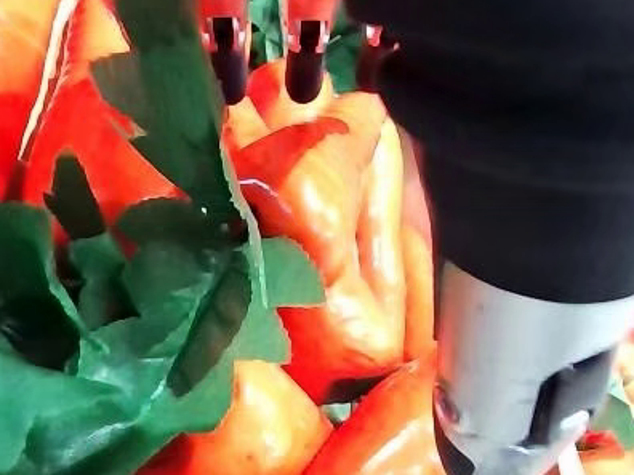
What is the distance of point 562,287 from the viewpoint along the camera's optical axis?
67 mm

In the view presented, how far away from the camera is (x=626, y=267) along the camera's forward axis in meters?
0.066

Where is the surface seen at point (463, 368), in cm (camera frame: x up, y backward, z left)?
(-2.2, -8.4, -2.4)

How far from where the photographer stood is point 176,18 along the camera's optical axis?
0.081 metres

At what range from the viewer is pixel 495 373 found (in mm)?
81

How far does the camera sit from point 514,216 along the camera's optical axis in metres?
0.063

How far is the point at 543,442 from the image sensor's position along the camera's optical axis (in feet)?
0.293

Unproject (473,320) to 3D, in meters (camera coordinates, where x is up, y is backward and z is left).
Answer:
(-0.013, -0.077, -0.024)

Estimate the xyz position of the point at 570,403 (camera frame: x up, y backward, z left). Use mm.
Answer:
(-27, -83, -40)

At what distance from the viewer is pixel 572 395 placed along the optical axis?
81 millimetres

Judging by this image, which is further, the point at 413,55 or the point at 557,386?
the point at 557,386

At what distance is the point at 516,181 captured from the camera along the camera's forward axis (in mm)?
59

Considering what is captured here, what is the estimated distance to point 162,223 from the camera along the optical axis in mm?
104

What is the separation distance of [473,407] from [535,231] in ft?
0.128

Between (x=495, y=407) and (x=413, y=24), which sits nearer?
(x=413, y=24)

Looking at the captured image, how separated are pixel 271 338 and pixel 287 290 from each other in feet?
0.041

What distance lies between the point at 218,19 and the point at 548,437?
0.125 m

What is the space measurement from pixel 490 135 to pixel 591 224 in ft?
0.057

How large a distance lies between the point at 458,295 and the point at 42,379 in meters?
0.077
